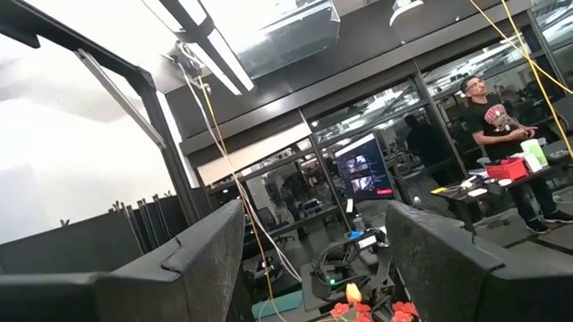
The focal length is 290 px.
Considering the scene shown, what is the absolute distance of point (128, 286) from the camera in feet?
0.135

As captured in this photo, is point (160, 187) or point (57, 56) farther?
point (160, 187)

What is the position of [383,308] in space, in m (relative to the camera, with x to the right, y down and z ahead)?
(0.207, 0.335, 0.652)

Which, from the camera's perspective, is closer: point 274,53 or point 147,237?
point 147,237

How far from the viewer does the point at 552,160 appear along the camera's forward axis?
2.135 metres

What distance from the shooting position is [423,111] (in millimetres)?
3721

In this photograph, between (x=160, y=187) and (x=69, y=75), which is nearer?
(x=69, y=75)

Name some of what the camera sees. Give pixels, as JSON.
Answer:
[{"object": "person", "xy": [491, 116]}]

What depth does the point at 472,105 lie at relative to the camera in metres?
3.475

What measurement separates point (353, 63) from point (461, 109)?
1499 mm

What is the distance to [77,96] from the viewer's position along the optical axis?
9.521ft

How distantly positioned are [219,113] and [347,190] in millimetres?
2372

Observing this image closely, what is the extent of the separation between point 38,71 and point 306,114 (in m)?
2.653

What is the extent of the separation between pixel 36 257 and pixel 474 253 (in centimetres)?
255.1

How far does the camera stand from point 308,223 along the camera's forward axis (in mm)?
3643

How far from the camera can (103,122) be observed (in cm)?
315.4

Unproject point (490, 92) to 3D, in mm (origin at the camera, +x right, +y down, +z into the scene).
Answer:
(2464, -849, 3567)

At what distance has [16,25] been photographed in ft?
1.598
